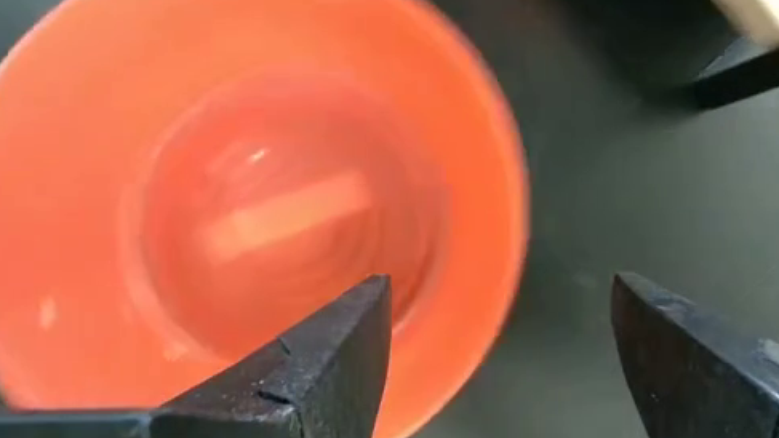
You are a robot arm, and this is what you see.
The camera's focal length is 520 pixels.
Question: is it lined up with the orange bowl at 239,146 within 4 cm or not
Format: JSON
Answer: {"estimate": false}

